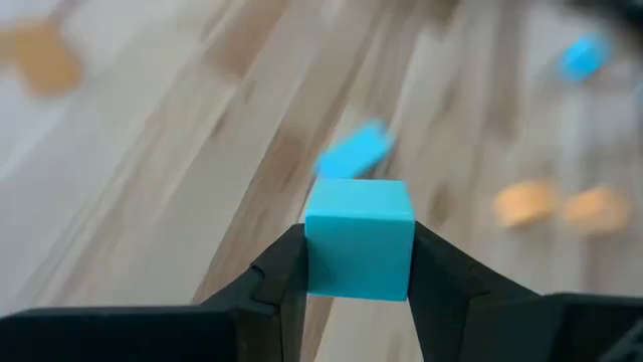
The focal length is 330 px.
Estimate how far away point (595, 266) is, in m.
0.304
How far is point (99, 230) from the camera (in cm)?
19.9
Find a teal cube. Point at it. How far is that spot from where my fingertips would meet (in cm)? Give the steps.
Where the fingertips would meet: pixel (353, 241), depth: about 11.0 cm
Teal cube: pixel (359, 238), depth: about 9.3 cm
Ahead = object depth - fingertip depth = 9.3 - 11.0 = -1.7 cm
Right of the fingertips: about 0.0 cm
Down from the fingertips: about -0.4 cm
Distance = sqrt(ahead^2 + right^2 + down^2) = sqrt((-1.7)^2 + 0.0^2 + (-0.4)^2) = 1.7 cm
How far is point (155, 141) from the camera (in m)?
0.227
